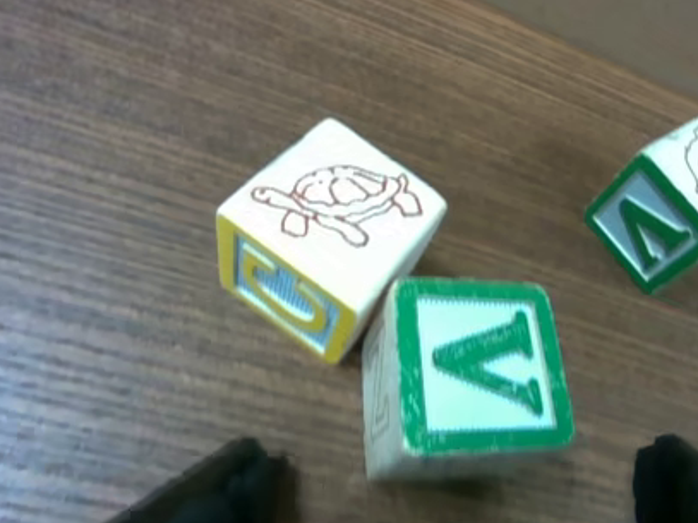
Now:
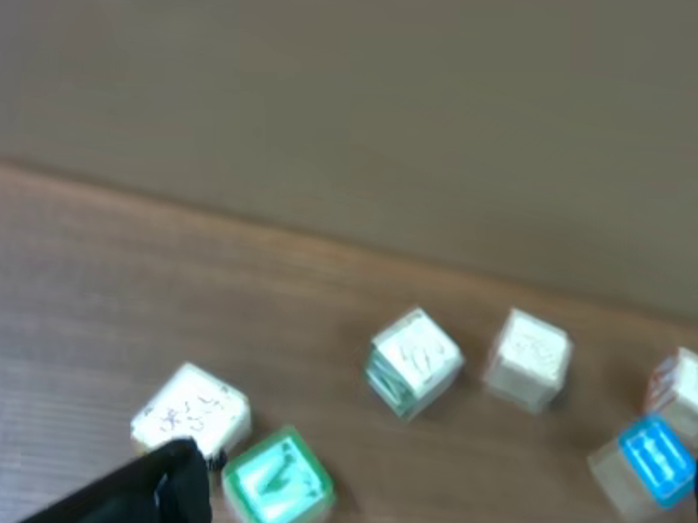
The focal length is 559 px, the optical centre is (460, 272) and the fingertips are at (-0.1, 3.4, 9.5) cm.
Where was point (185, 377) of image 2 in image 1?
[326, 141]
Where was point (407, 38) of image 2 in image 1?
out of view
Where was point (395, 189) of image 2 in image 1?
out of view
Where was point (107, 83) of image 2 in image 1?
out of view
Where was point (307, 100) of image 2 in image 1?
out of view
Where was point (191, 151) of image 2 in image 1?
out of view
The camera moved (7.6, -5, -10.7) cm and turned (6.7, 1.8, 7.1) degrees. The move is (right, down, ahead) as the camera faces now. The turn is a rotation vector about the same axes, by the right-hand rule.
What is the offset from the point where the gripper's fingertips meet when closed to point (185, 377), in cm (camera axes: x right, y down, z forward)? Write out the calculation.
Same point in image 1: (326, 141)
Lens distortion: small
Without the rotation = (326, 141) rotated by (-6.7, -1.8, -7.1) degrees = (299, 226)
Disparity in y = 226 − 377 = -151 px
Pixels from centre = 226 − 272 = -46 px
Depth = (focal length × move down − pixels from centre × move ahead) / disparity = (559 × (-5) − (-46) × (-10.7)) / (-151) = (-2795 − 492.2) / (-151) = -3287.2 / (-151) = 21.8 cm
Right of the camera = (x − centre x) × depth / focal length = (185 − 460) × 21.8 / 559 = -10.7 cm
Down from the camera = (y − centre y) × depth / focal length = (377 − 272) × 21.8 / 559 = 4.1 cm
Offset = (right, down, depth) − fingertips = (-10.7, 4.1, 21.8) − (-0.1, 3.4, 9.5) = (-10.6, 0.7, 12.3) cm
If I closed now, would that point be between the fingertips? no
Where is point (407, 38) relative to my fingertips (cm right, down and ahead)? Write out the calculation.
Same point in image 1: out of view, so can't triangulate
Depth ≈ 22.0 cm
Right of the camera = (x − centre x) × depth / focal length = (407 − 460) × 22.0 / 559 = -2.1 cm
Down from the camera = (y − centre y) × depth / focal length = (38 − 272) × 22.0 / 559 = -9.2 cm
Offset = (right, down, depth) − fingertips = (-2.1, -9.2, 22.0) − (-0.1, 3.4, 9.5) = (-2.0, -12.6, 12.5) cm
If I closed now, would that point be between the fingertips? no
